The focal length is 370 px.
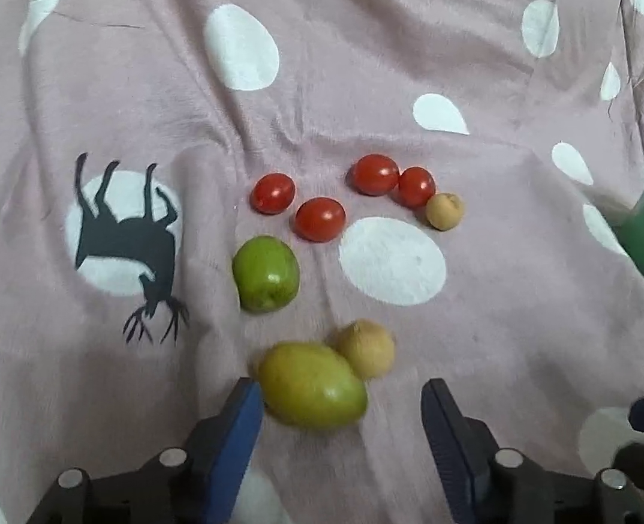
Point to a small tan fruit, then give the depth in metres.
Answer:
(365, 349), 0.155 metres

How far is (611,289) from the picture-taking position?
20.4 centimetres

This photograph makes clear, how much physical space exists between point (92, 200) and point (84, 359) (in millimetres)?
82

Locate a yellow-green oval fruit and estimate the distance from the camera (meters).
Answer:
(314, 391), 0.130 meters

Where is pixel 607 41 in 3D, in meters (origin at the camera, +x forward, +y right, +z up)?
(0.322, 0.381, 0.321)

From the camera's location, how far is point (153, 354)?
6.26 inches

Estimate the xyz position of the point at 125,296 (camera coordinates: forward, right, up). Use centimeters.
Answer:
(16.9, -10.1, -1.6)

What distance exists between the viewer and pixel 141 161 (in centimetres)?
19.3

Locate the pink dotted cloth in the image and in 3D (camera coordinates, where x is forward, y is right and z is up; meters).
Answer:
[407,52], at (0.291, 0.074, 0.193)

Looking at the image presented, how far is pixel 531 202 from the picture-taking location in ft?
0.869

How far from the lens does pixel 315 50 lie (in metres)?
0.262

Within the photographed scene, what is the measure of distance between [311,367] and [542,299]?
169 millimetres

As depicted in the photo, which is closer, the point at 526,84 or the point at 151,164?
the point at 151,164

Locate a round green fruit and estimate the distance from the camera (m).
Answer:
(266, 274), 0.168 m

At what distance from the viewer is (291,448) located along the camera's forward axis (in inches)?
5.21

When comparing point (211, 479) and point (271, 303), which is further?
point (271, 303)

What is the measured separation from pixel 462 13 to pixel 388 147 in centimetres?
16.9

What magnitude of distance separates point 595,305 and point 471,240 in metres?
0.105

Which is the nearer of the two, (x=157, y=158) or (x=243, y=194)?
(x=157, y=158)

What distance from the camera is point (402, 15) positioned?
263mm

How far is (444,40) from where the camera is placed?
28.6 cm
